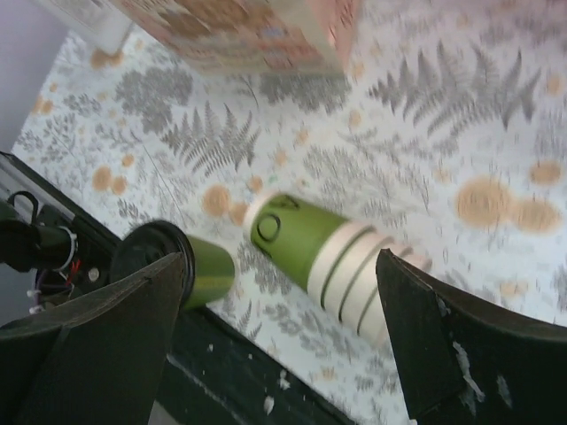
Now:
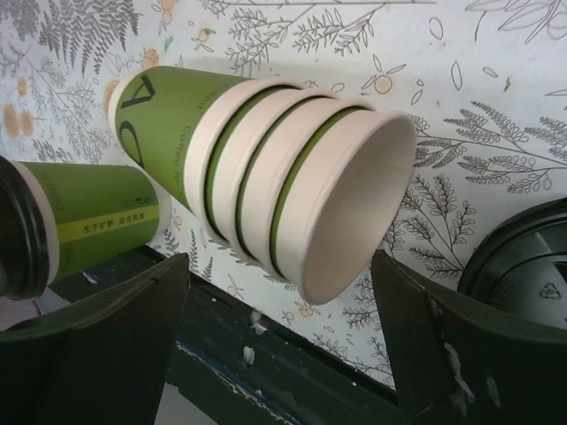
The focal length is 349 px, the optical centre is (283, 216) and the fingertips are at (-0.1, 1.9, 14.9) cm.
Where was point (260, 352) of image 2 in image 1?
[278, 404]
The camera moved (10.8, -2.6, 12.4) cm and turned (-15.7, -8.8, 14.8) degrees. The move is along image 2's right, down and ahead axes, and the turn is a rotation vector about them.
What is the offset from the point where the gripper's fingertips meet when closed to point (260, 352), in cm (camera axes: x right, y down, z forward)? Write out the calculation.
Match in image 1: (278, 404)
Lens distortion: small
With the camera's turn undone = (278, 404) rotated by (15.7, 8.8, -14.8) degrees = (362, 286)
Disparity in x = 362 - 260 = 102 px
Pixels from centre = 362 - 283 = 79 px
Depth = (focal length * move right - pixels from centre * move ahead) / disparity = (349 * 10.8 - 79 * 12.4) / 102 = (3769.2 - 979.6) / 102 = 2789.6 / 102 = 27.3 cm
Right of the camera ~ -1.9 cm
Down from the camera ~ 10.8 cm
From the fingertips = (right, down, depth) - fingertips = (-1.9, 10.8, 27.3) - (-0.1, 1.9, 14.9) = (-1.8, 8.9, 12.4) cm
Would closing now pinch that exact spot? no
